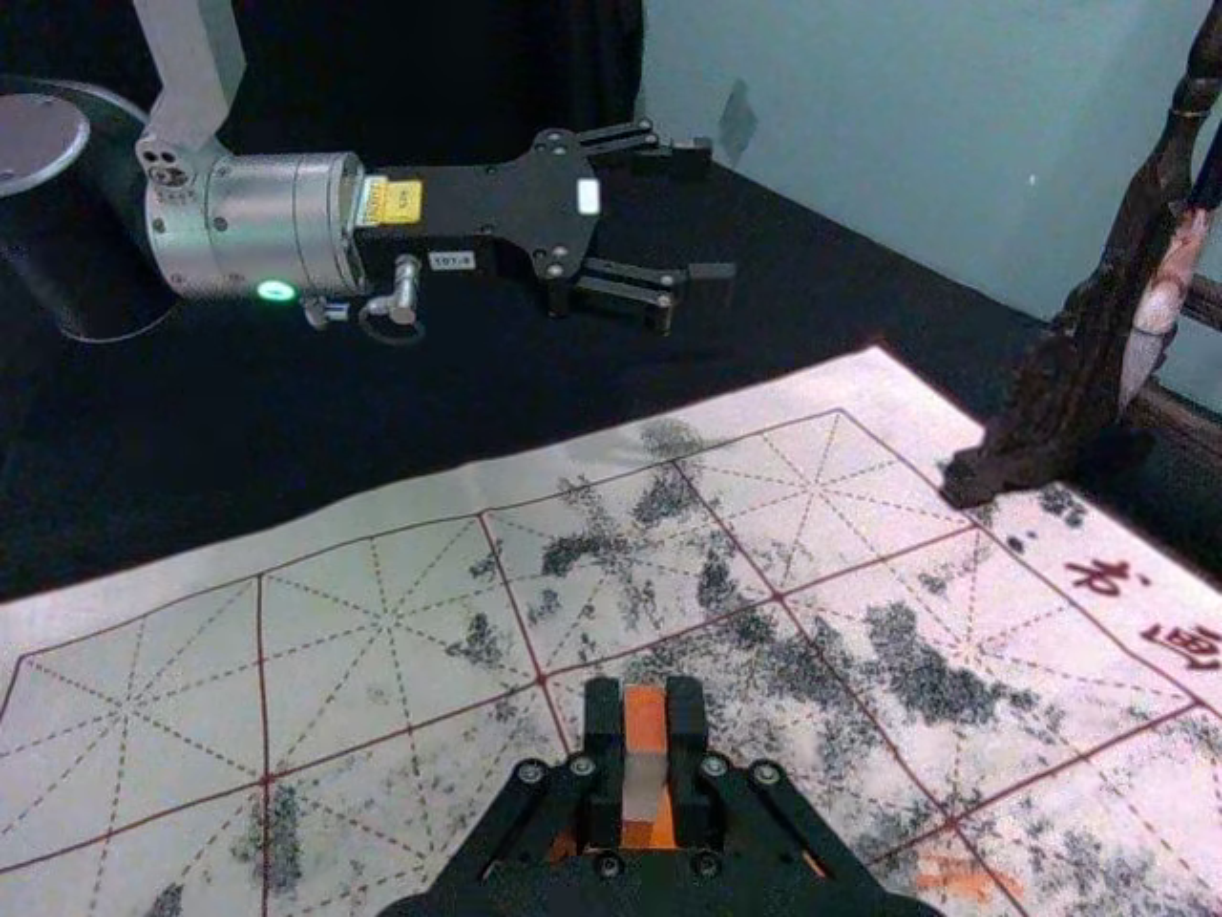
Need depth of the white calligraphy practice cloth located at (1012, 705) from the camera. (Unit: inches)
Looks like 9.9 inches.

